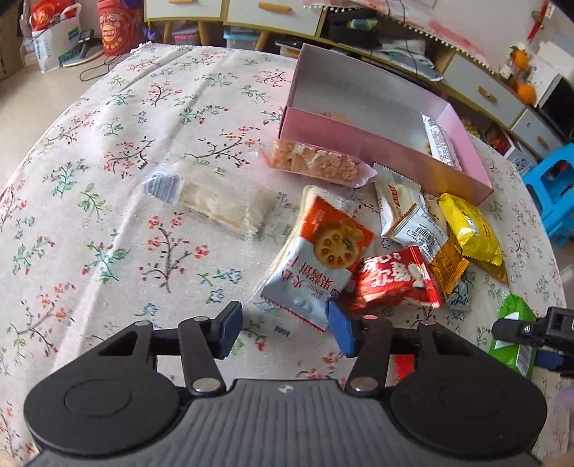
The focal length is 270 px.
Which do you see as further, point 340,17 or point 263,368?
point 340,17

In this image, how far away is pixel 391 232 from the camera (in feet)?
0.643

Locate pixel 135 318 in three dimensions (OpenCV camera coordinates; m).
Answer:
(-0.095, 0.047, 0.147)

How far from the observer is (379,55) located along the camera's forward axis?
799mm

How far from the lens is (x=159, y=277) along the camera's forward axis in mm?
163

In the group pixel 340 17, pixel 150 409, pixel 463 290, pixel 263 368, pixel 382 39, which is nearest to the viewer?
pixel 150 409

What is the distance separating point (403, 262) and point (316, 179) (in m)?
0.101

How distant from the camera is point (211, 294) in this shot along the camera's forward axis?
6.52 inches

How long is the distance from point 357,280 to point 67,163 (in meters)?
0.279

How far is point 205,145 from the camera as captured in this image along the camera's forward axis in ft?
0.742

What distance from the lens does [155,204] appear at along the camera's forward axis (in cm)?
18.8

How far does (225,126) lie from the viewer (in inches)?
9.54

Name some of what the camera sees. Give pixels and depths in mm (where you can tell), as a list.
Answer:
- clear-wrapped crispy bar (315,161)
- pink box (376,151): 226 mm
- biscuit packet (315,265): 156 mm
- red packet (395,277): 165 mm
- flowered table (107,180): 189 mm

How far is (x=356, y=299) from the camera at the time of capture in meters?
0.167

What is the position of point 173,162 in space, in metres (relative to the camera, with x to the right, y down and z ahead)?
(-0.092, -0.067, 0.201)

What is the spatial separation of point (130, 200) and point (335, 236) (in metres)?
0.158

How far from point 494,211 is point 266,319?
342mm

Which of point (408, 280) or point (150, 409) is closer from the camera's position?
point (150, 409)
